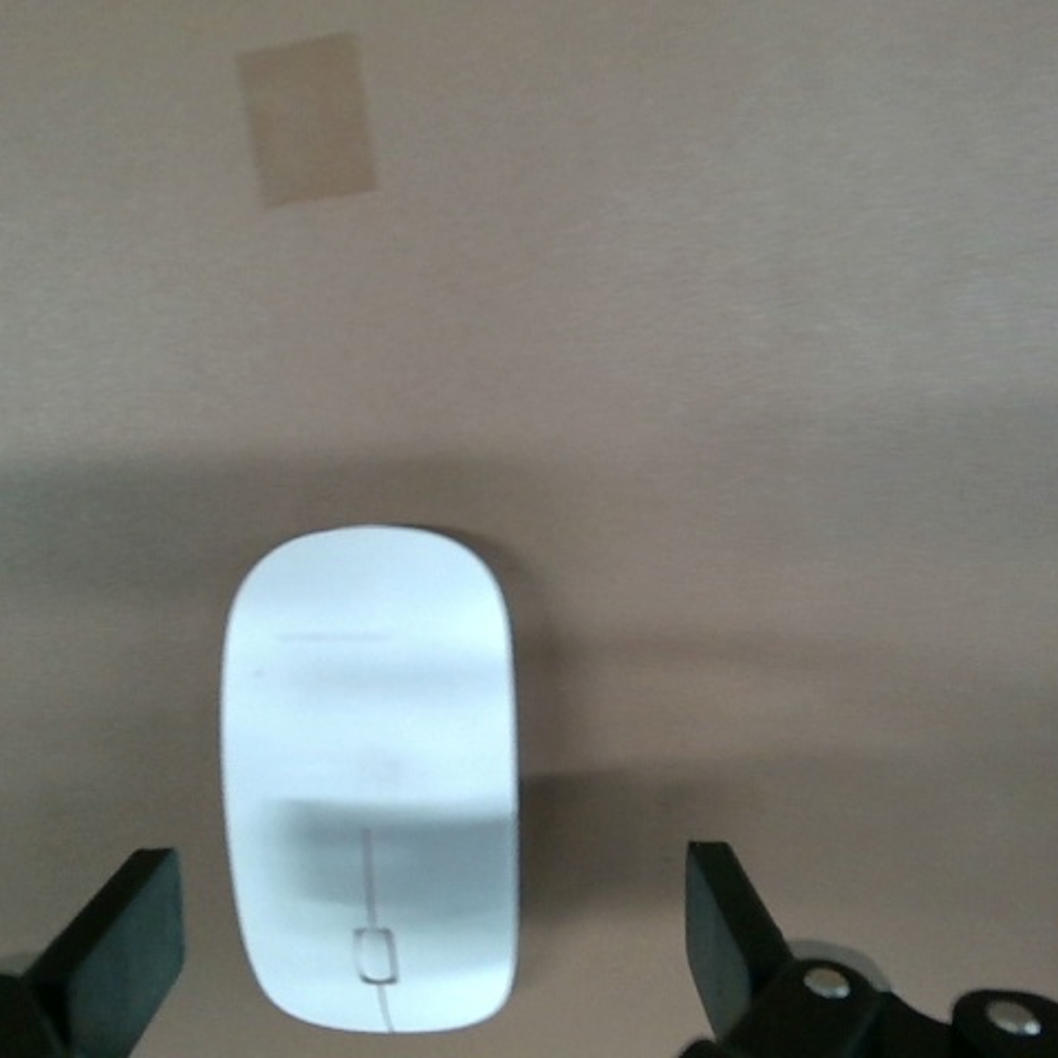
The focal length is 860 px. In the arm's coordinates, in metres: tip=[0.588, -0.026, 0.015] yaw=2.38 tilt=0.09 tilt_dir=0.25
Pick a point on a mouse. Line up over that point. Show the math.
Mouse: at (369, 743)
Where the gripper would land: (441, 844)
Gap right in the image ≈ -0.014 m
Gap up in the image ≈ 0.021 m
Image right, in the arm's axes = (cos(yaw), sin(yaw)) = (cos(2.38), sin(2.38)) = (-0.724, 0.690)
Image up, in the arm's axes = (-sin(yaw), cos(yaw)) = (-0.690, -0.724)
Move = gap right × image right + gap up × image up = -0.014 × (-0.724, 0.690) + 0.021 × (-0.690, -0.724) = (-0.004, -0.025) m
New position = tip + move = (0.588, -0.026) + (-0.004, -0.025) = (0.584, -0.051) m
Distance to move = √((-0.004)² + (-0.025)²) = 0.025 m
Lined up before the move (within 0.02 m)? 0.025 ≥ 0.02, so no
